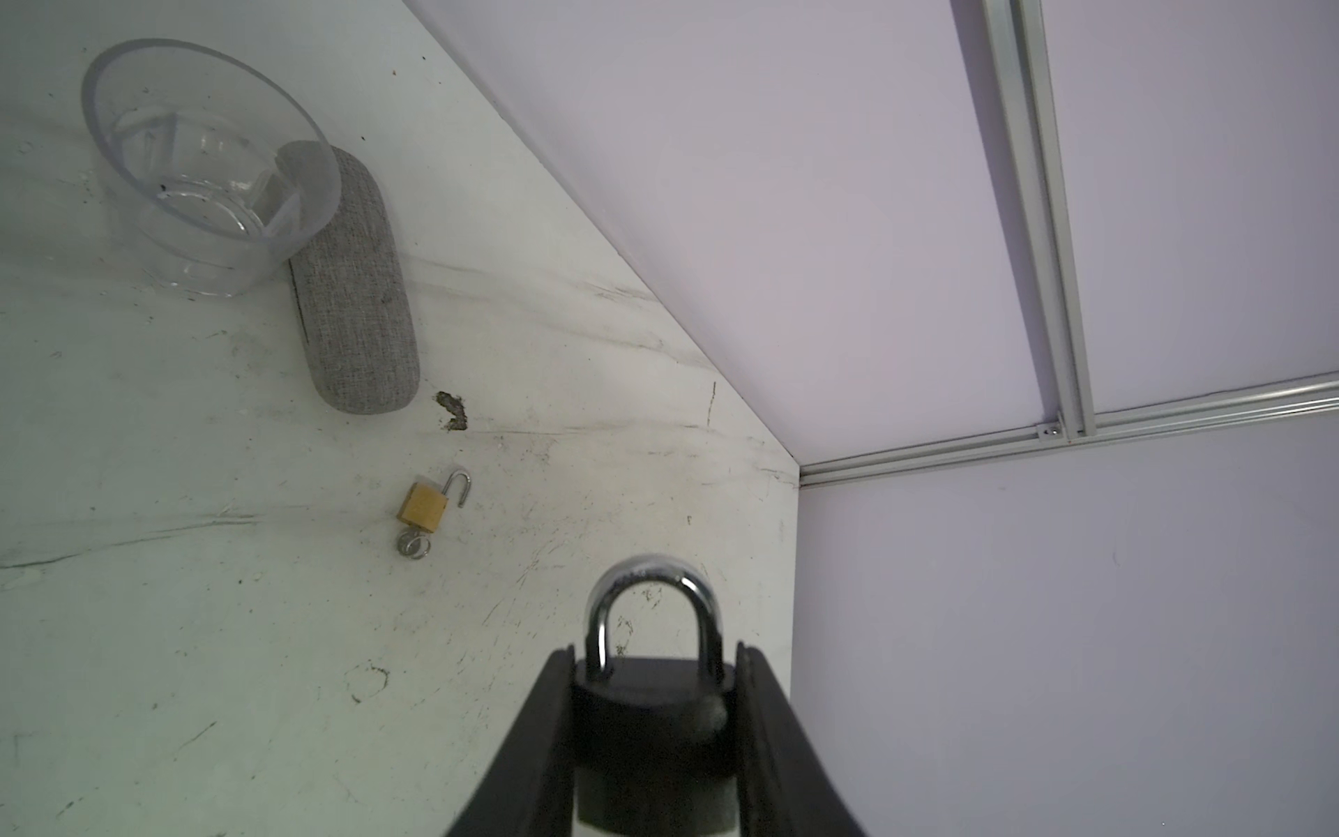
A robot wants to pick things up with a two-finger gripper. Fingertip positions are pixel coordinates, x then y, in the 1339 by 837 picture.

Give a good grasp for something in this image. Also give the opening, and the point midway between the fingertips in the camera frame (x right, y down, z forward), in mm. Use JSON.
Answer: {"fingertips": [[392, 484], [451, 520]], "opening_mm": 47, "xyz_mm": [-161, 58, 323]}

